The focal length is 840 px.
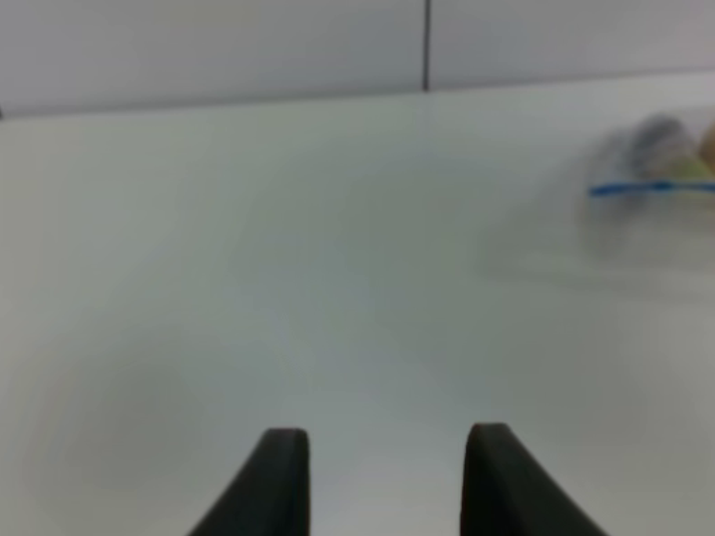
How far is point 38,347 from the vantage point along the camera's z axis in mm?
516

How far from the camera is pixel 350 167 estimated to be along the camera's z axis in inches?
25.42

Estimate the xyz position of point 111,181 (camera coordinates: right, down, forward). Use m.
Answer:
(-0.187, -0.066, 0.643)

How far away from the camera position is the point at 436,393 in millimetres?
480

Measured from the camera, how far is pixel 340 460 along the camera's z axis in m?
0.45

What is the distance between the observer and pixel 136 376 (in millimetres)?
496

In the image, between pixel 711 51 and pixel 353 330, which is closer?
pixel 353 330

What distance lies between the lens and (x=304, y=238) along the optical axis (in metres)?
0.59

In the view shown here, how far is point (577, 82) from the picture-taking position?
723 millimetres

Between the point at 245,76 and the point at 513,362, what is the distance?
0.34 meters

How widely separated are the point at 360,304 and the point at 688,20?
0.40 m

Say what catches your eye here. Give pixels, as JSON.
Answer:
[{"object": "bag", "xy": [704, 183]}]

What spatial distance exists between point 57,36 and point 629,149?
0.45 m

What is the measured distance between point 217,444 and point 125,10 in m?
0.36

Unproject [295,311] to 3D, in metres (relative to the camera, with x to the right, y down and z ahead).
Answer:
(-0.040, 0.028, 0.533)

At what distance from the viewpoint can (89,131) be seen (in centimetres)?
69.6

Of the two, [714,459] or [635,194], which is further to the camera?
[635,194]
